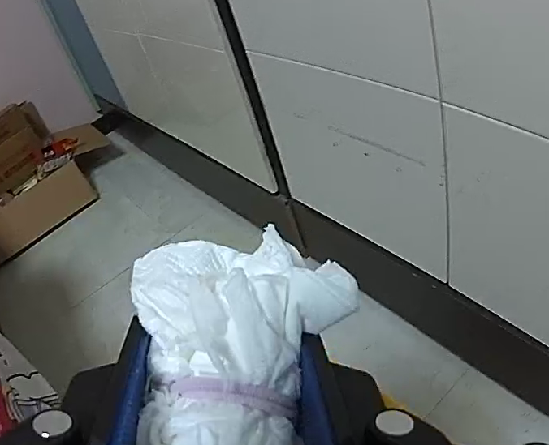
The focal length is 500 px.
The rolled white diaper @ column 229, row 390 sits 9.3 cm from the camera.
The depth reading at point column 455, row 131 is 53.0 cm.
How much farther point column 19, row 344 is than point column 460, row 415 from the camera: 37.0 cm.
